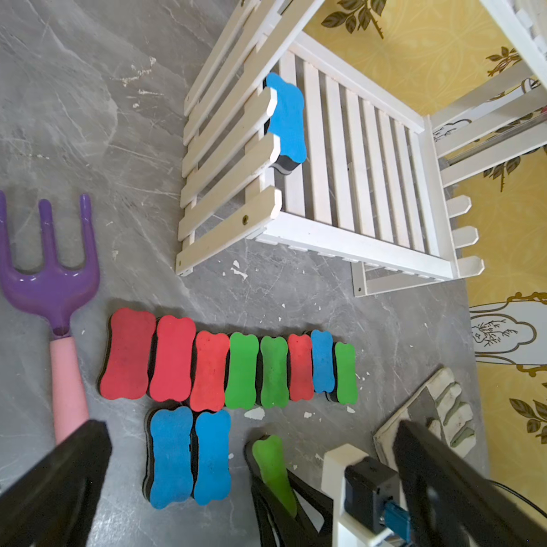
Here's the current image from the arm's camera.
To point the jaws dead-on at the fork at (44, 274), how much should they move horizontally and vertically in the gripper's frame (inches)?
Left: 6.6in, down: 1.3in
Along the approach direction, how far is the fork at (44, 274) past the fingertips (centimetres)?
16.2cm
